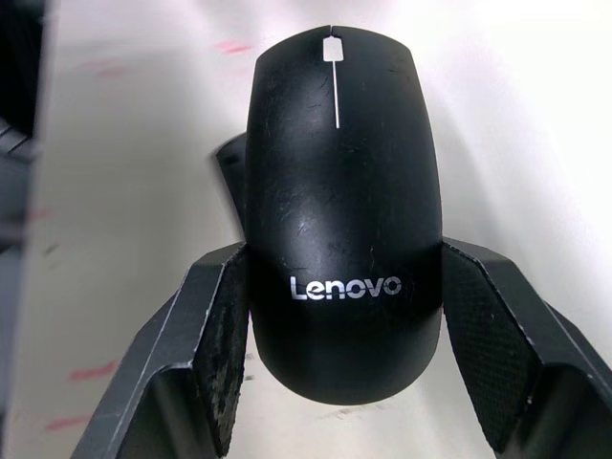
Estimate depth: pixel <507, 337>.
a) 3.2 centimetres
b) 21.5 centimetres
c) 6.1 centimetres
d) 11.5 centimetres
c
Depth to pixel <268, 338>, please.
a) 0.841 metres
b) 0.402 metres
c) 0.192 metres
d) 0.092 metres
d
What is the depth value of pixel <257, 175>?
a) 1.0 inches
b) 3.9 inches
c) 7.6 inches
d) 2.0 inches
b
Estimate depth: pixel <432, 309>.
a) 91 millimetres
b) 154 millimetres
a
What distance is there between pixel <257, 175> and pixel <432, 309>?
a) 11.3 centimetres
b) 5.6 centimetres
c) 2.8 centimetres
b
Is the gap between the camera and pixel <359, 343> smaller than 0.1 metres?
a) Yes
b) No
a
